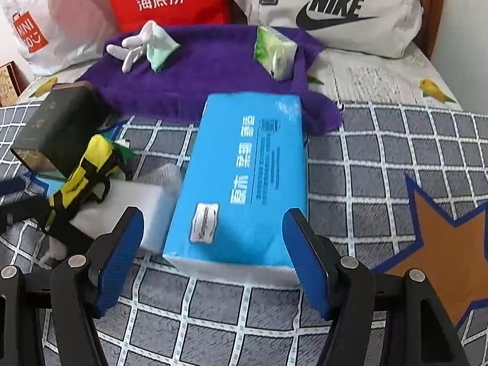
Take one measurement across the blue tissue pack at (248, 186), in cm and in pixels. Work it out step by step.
True size ≈ 8.4 cm
Edge pixels: (184, 179), (306, 194)
Size in pixels = sqrt((306 - 184)^2 + (194 - 179)^2) = 123 px
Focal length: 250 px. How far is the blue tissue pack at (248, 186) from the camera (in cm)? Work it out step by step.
Distance = focal length * true size / size in pixels = 250 * 8.4 / 123 = 17.1 cm
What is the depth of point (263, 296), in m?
0.157
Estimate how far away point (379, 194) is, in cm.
19.4
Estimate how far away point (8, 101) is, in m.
0.724
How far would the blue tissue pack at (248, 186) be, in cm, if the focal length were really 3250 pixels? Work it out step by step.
Distance = focal length * true size / size in pixels = 3250 * 8.4 / 123 = 222.0 cm
